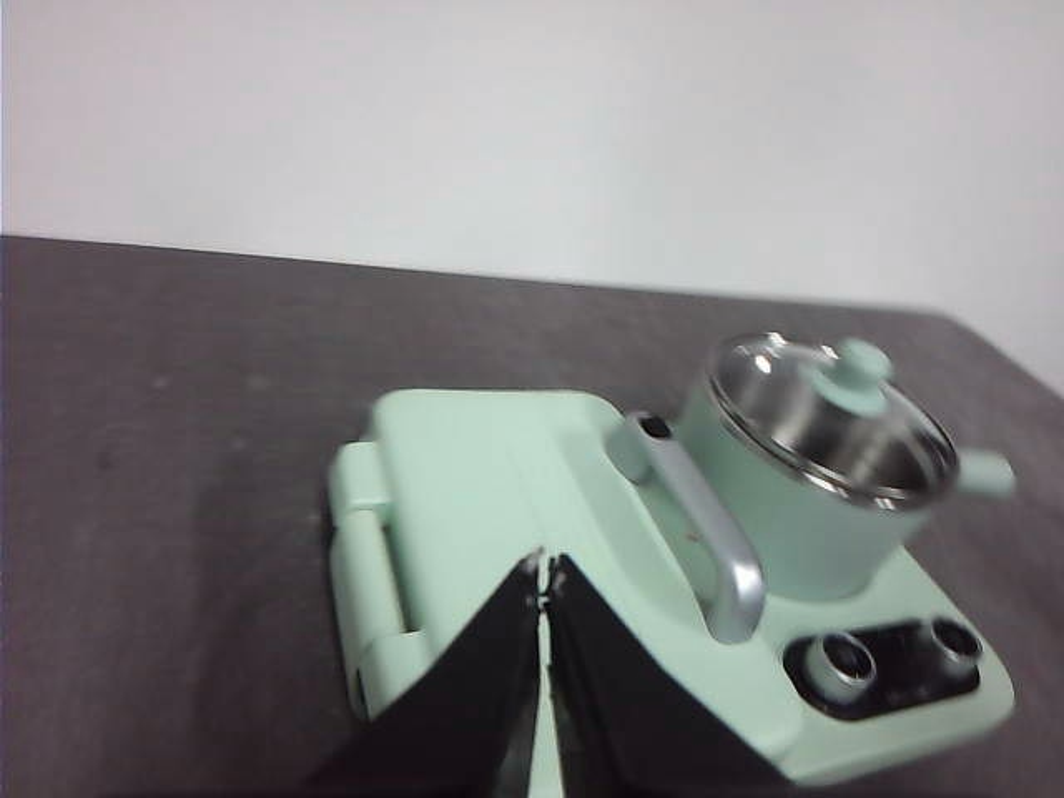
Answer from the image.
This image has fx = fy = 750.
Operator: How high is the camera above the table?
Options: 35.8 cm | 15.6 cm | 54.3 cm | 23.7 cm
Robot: 35.8 cm
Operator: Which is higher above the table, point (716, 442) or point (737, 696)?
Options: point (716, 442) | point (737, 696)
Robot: point (716, 442)
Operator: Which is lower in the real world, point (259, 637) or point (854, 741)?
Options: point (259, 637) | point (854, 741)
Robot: point (259, 637)
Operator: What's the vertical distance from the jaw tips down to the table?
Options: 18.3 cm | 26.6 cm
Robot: 26.6 cm
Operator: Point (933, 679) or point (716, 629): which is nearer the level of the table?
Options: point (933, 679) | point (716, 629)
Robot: point (933, 679)
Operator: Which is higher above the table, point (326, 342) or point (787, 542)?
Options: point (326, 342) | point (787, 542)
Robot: point (787, 542)
